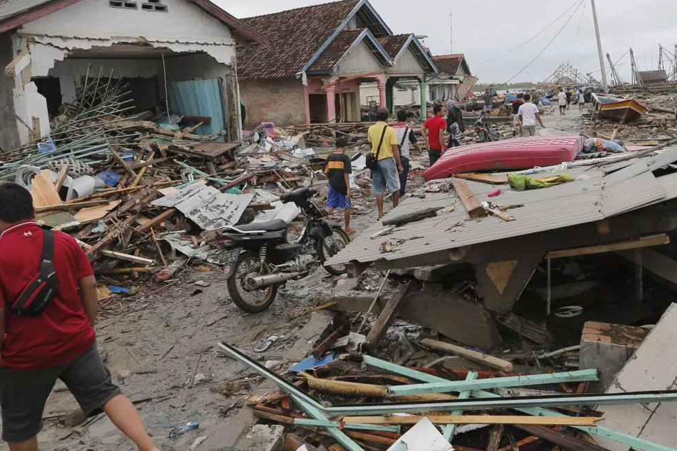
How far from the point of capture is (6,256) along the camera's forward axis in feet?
9.70

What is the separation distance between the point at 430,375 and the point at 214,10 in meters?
13.6

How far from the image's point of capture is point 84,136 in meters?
11.8

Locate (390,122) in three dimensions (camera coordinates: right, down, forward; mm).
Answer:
(988, -1951, 10203)

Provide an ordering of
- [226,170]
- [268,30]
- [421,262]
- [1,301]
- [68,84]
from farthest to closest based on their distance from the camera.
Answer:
[268,30] > [68,84] > [226,170] > [421,262] > [1,301]

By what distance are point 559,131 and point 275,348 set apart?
2051 centimetres

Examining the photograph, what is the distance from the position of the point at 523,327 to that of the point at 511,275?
0.49m

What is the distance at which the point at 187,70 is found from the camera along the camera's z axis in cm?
1740

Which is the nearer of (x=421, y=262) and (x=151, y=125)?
(x=421, y=262)

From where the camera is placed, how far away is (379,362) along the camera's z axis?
412 cm

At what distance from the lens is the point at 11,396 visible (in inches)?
123

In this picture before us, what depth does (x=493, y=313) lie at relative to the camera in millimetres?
4291

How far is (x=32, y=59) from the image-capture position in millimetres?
11981

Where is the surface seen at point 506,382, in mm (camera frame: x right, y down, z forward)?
(1065, 998, 3440)

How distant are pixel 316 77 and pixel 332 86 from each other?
2.57ft

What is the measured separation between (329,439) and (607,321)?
2440mm

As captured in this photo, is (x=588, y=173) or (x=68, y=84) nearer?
(x=588, y=173)

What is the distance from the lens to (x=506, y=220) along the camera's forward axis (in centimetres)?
407

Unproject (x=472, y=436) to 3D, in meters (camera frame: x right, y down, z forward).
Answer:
(0.83, 1.30, 3.37)

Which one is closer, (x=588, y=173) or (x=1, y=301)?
(x=1, y=301)

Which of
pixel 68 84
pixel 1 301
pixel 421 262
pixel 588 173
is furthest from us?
pixel 68 84

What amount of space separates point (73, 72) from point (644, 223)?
16.6 m

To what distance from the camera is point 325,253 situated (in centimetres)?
702
